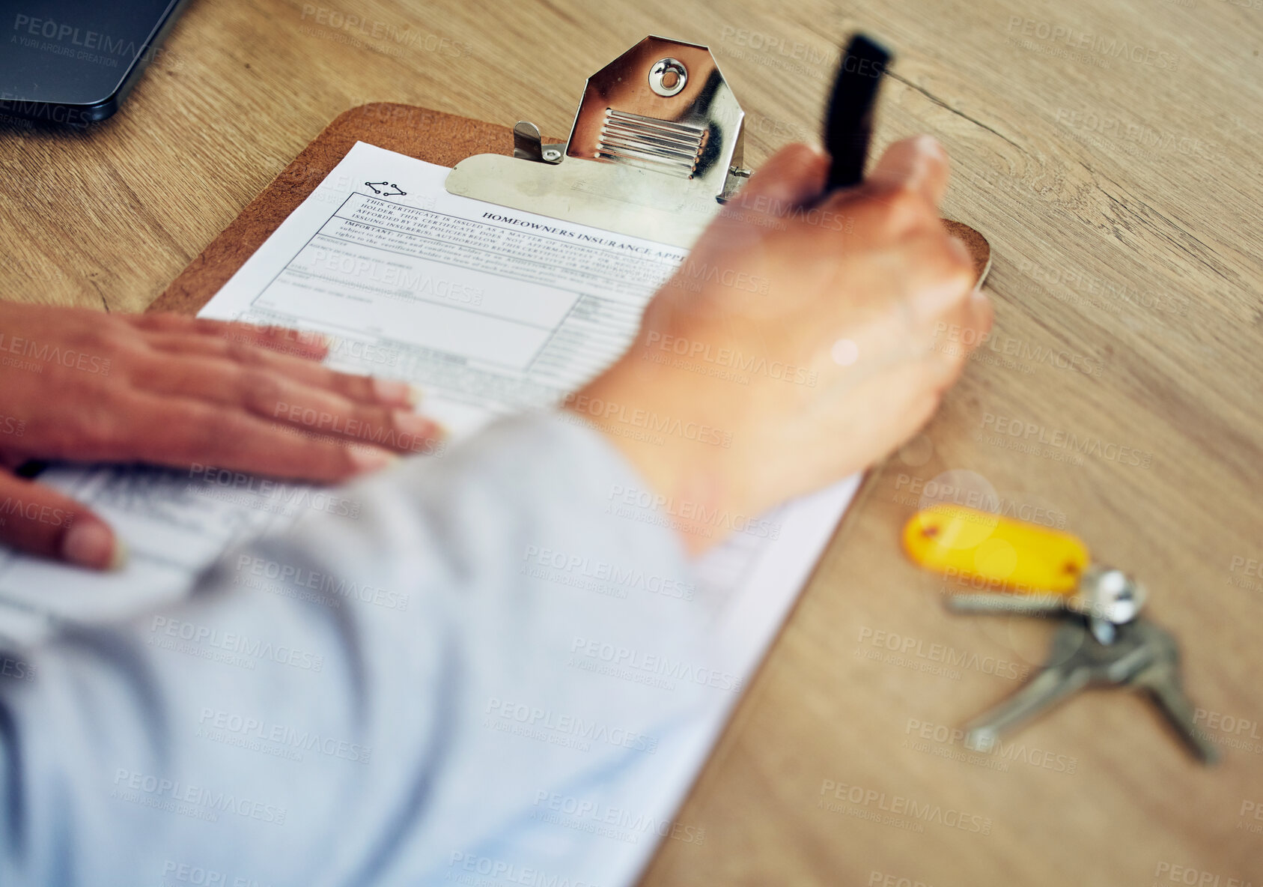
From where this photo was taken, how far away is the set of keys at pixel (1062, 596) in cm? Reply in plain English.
The z-distance from the camera to the set of keys at pixel (1062, 596) is 28.4 centimetres.
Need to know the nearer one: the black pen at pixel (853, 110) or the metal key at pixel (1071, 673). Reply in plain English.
Between the black pen at pixel (853, 110) and the metal key at pixel (1071, 673), the one closer to the camera is the metal key.
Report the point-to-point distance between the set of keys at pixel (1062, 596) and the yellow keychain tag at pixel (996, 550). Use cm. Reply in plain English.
The estimated distance from the yellow keychain tag at pixel (996, 550) to the set of keys at pixel (1062, 596) is 2.0 centimetres.
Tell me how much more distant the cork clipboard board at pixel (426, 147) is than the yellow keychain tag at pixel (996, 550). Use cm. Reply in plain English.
Measured from the camera, the cork clipboard board at pixel (426, 147) sits behind the yellow keychain tag at pixel (996, 550) by 11.1 centimetres.
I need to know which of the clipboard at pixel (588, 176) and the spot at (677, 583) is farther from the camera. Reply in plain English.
Of the clipboard at pixel (588, 176) and the spot at (677, 583), the one farther from the camera is the clipboard at pixel (588, 176).
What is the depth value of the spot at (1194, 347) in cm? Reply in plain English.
The distance between the camera and the spot at (1194, 347) comes out to 35.0 centimetres.
